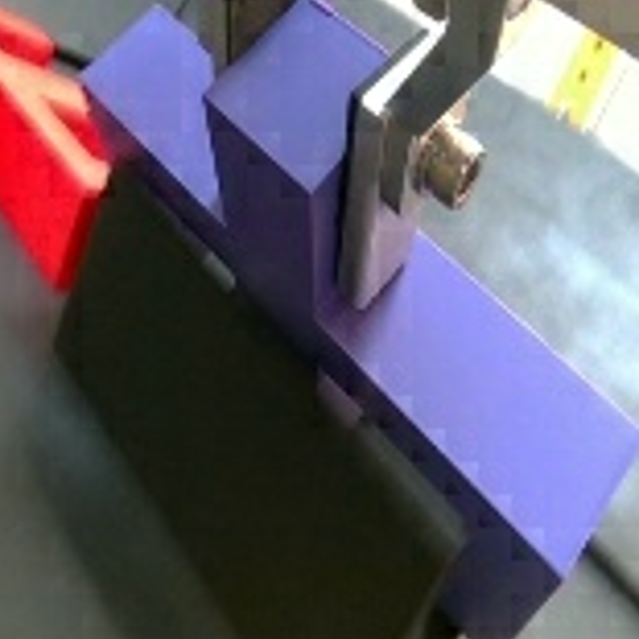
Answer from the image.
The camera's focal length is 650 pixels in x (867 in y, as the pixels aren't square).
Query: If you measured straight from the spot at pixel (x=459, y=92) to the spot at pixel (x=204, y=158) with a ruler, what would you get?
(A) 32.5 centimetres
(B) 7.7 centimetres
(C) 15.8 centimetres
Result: B
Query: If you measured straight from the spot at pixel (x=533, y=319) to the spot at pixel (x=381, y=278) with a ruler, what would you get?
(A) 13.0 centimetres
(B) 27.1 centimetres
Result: B
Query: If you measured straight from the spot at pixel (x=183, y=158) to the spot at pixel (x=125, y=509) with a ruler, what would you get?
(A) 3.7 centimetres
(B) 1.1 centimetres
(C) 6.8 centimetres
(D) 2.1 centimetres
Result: C
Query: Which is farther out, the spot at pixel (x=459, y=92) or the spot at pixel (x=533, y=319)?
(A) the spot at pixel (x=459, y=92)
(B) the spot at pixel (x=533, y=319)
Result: B
